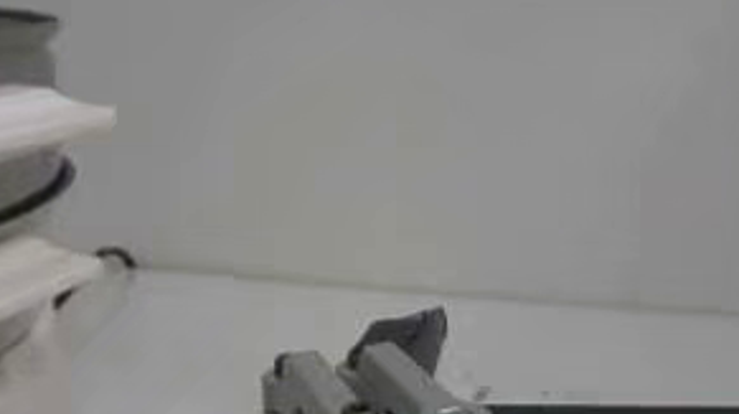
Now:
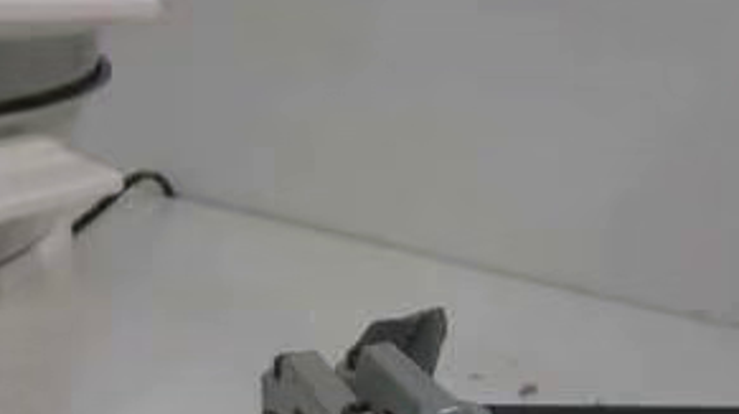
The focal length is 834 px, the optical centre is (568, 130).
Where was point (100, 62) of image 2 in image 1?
[64, 163]
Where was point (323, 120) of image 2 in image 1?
[269, 176]
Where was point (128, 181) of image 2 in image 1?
[100, 261]
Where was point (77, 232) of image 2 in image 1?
[58, 309]
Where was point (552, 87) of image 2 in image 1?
[474, 119]
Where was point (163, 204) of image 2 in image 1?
[127, 275]
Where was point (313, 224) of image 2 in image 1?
[272, 273]
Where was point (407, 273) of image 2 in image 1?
[365, 305]
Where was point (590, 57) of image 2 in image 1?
[504, 88]
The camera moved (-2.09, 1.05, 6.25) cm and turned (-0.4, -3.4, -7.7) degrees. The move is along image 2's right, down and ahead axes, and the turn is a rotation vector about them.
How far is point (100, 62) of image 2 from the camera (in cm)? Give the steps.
Same point in image 1: (64, 163)
Lens distortion: small
Corrected for the turn = (64, 163) rotated by (0.4, 3.4, 7.7) degrees = (130, 94)
Shift in y = 94 - 62 = 32 px
Pixels from centre = 94 - 130 = -36 px
Depth = (focal length × move down - pixels from centre × move ahead) / shift = (834 × 1.05 - (-36) × 6.25) / 32 = (875.7 - (-225)) / 32 = 1100.7 / 32 = 34.4 cm
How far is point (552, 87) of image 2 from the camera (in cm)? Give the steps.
Same point in image 1: (474, 119)
Lens distortion: small
Corrected for the turn = (474, 119) rotated by (0.4, 3.4, 7.7) degrees = (526, 104)
Shift in x = 526 - 552 = -26 px
Pixels from centre = 526 - 568 = -42 px
Depth = (focal length × move right - pixels from centre × move ahead) / shift = (834 × (-2.09) - (-42) × 6.25) / (-26) = (-1743.06 - (-262.5)) / (-26) = -1480.56 / (-26) = 56.9 cm
